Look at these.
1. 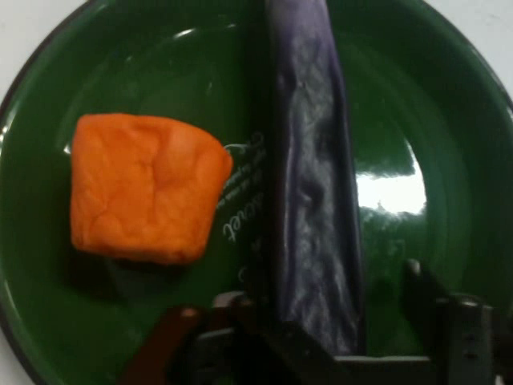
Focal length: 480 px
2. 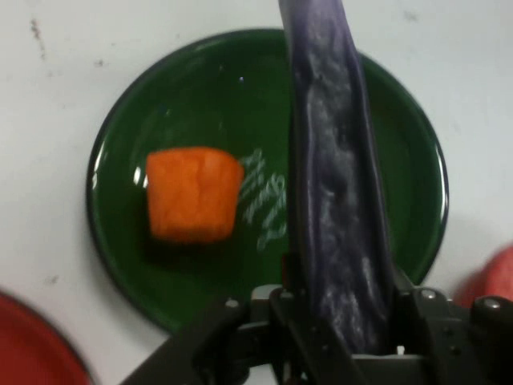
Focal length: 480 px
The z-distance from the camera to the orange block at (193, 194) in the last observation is 0.28 meters.
